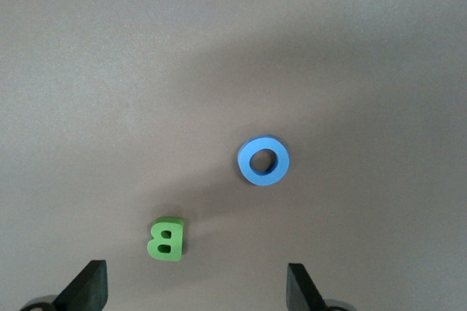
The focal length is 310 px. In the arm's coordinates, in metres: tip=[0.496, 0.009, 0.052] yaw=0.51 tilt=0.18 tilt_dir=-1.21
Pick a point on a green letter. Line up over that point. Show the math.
Green letter: pixel (165, 243)
Where the gripper would land: (204, 226)
Error right in the image ≈ -0.027 m
Error up in the image ≈ -0.010 m
Image right, in the arm's axes = (cos(yaw), sin(yaw)) = (cos(0.51), sin(0.51)) = (0.873, 0.488)
Image up, in the arm's axes = (-sin(yaw), cos(yaw)) = (-0.488, 0.873)
Move = error right × image right + error up × image up = -0.027 × (0.873, 0.488) + (-0.010) × (-0.488, 0.873) = (-0.019, -0.022) m
Goal = tip + move = (0.496, 0.009) + (-0.019, -0.022) = (0.477, -0.013) m
Length of the move = √((-0.019)² + (-0.022)²) = 0.029 m
Lined up before the move (within 0.02 m)? 0.029 ≥ 0.02, so no
